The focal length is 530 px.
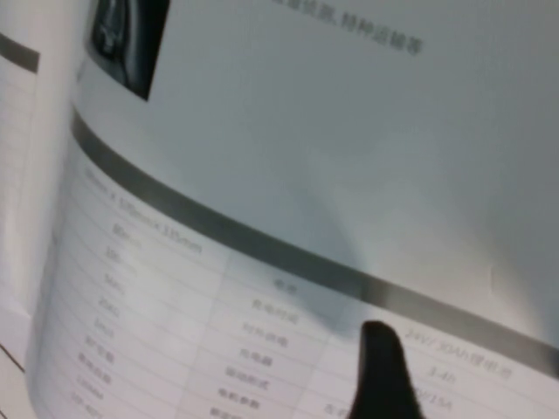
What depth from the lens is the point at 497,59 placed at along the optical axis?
0.368 ft

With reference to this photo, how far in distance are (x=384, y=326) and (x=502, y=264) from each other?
34 mm

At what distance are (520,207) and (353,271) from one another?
0.042m

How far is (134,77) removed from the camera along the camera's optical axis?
15.2 centimetres

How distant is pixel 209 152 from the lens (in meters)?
0.145

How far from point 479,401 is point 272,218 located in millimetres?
71

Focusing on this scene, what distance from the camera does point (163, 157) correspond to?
0.153 metres

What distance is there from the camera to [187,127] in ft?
0.483

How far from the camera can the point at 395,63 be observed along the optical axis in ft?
0.392

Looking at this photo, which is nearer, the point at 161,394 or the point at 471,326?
the point at 471,326

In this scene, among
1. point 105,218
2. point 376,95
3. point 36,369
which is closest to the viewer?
point 376,95

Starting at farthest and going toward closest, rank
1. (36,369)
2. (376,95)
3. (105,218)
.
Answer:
1. (36,369)
2. (105,218)
3. (376,95)

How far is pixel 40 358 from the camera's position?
20.5cm

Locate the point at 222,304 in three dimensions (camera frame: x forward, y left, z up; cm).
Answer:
(15.6, 1.6, -2.5)

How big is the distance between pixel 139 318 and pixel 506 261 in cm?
11.1

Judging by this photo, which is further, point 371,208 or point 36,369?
point 36,369

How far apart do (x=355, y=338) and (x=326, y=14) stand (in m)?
0.083

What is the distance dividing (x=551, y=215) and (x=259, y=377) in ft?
0.297

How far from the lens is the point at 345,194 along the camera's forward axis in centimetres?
13.2

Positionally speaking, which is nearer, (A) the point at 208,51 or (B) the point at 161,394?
(A) the point at 208,51

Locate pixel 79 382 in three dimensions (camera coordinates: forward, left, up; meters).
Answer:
(0.193, 0.072, -0.059)

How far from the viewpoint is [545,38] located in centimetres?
10.8

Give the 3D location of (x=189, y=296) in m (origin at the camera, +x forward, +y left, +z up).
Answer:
(0.160, 0.027, -0.023)
